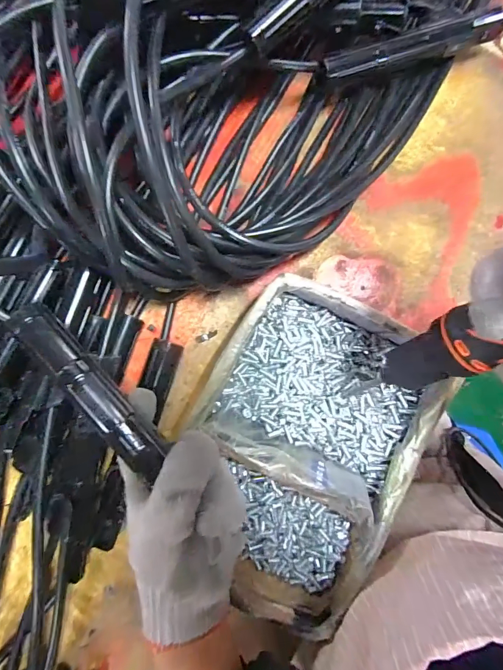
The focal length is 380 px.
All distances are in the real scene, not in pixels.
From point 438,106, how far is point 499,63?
84 millimetres

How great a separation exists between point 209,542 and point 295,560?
11.2cm

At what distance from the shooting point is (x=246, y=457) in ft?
1.021

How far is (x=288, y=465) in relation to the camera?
312 mm

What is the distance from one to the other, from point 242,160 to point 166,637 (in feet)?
1.316

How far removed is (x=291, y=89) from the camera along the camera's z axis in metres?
0.403

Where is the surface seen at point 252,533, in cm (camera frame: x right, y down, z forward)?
(0.0, 17.2, 32.7)

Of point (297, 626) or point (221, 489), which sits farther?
point (297, 626)

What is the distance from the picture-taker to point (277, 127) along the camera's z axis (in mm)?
399

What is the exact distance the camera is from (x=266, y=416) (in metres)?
0.336

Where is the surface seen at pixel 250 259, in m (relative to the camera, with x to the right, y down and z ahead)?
(-0.001, -0.066, 0.329)

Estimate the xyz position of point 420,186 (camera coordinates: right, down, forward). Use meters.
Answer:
(0.176, -0.155, 0.398)

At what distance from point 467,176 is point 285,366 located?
0.281 m

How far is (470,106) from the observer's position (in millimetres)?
405

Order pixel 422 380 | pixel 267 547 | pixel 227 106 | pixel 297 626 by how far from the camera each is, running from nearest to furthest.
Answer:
1. pixel 422 380
2. pixel 297 626
3. pixel 267 547
4. pixel 227 106

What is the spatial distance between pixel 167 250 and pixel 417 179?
0.894ft

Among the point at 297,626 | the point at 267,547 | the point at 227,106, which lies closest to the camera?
the point at 297,626

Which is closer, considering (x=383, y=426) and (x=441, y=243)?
(x=383, y=426)

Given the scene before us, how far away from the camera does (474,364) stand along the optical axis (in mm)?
213

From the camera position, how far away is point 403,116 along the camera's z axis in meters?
0.384

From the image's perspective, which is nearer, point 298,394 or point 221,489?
point 221,489

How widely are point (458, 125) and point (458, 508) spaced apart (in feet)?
1.286

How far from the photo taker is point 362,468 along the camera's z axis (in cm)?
34.0
